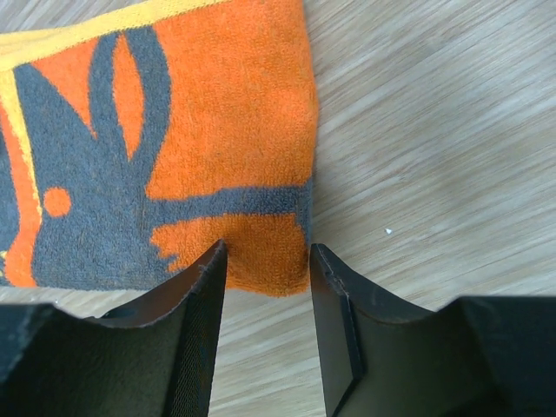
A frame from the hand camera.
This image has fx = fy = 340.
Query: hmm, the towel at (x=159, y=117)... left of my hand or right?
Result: I'm going with left.
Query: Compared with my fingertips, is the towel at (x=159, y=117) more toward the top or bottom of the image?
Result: The towel at (x=159, y=117) is closer to the top edge than the fingertips.
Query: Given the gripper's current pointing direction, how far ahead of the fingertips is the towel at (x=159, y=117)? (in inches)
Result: 2 in in the pointing direction.
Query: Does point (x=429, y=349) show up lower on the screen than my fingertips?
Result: Yes.
